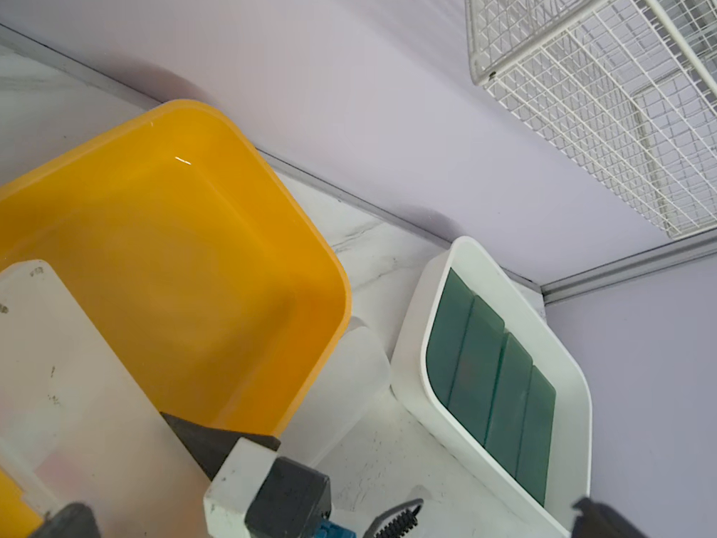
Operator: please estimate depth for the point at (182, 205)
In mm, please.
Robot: From the lens, the point at (182, 205) is about 461 mm away.
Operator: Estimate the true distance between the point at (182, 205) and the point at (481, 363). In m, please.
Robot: The distance separating the point at (182, 205) and the point at (481, 363) is roughly 0.435 m.
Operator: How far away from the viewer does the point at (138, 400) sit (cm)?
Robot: The point at (138, 400) sits 28.0 cm from the camera.
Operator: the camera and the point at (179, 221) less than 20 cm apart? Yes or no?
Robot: No
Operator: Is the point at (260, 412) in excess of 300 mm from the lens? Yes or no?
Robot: Yes
